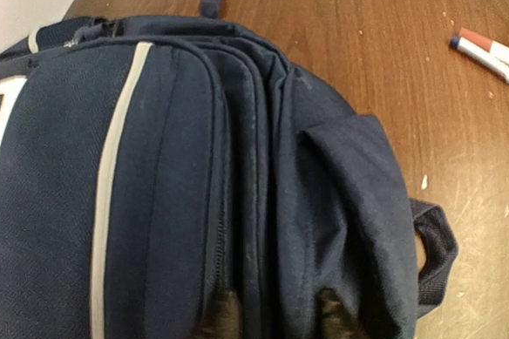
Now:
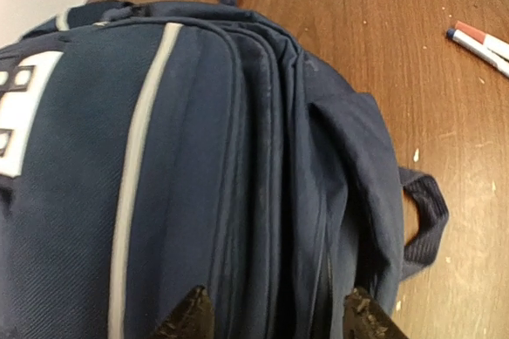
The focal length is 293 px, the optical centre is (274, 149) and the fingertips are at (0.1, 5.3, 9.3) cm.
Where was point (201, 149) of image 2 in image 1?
[179, 198]
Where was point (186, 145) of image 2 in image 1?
[162, 192]
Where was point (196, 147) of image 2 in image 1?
[173, 196]
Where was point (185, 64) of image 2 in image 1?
[157, 91]
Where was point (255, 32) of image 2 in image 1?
[238, 49]
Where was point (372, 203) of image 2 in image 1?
[379, 259]
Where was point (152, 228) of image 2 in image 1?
[128, 289]
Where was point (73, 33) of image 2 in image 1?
[41, 57]
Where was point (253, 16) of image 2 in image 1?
[235, 29]
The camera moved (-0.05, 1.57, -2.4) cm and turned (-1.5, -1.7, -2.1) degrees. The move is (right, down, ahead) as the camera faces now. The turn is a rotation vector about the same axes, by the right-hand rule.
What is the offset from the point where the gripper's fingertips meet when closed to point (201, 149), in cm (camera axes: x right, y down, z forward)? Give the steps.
Same point in image 1: (179, 198)
Lens distortion: small
With the camera's turn undone = (179, 198) rotated by (1.5, 1.7, 2.1) degrees = (187, 186)
Disparity in y = 186 - 149 = 37 px
Pixels from centre = 186 - 149 = 37 px
Depth = (focal length * move down - pixels from centre * move ahead) / disparity = (293 * 1.57 - 37 * (-2.4)) / 37 = (460.01 - (-88.8)) / 37 = 548.81 / 37 = 14.8 cm
Right of the camera = (x - centre x) * depth / focal length = (201 - 274) * 14.8 / 293 = -3.7 cm
Down from the camera = (y - centre y) * depth / focal length = (149 - 149) * 14.8 / 293 = 0.0 cm
Offset = (right, down, depth) - fingertips = (-3.7, 0.0, 14.8) - (0.1, 5.3, 9.3) = (-3.8, -5.3, 5.5) cm
If I closed now, would that point be between the fingertips? no
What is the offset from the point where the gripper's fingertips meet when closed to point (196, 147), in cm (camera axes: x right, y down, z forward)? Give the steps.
Same point in image 1: (173, 196)
Lens distortion: small
With the camera's turn undone = (173, 196) rotated by (1.5, 1.7, 2.1) degrees = (181, 184)
Disparity in y = 184 - 147 = 37 px
Pixels from centre = 184 - 149 = 35 px
Depth = (focal length * move down - pixels from centre * move ahead) / disparity = (293 * 1.57 - 35 * (-2.4)) / 37 = (460.01 - (-84)) / 37 = 544.01 / 37 = 14.7 cm
Right of the camera = (x - centre x) * depth / focal length = (196 - 274) * 14.7 / 293 = -3.9 cm
Down from the camera = (y - centre y) * depth / focal length = (147 - 149) * 14.7 / 293 = -0.1 cm
Offset = (right, down, depth) - fingertips = (-3.9, -0.1, 14.7) - (0.1, 5.3, 9.3) = (-4.0, -5.4, 5.4) cm
If I closed now, would that point be between the fingertips? no
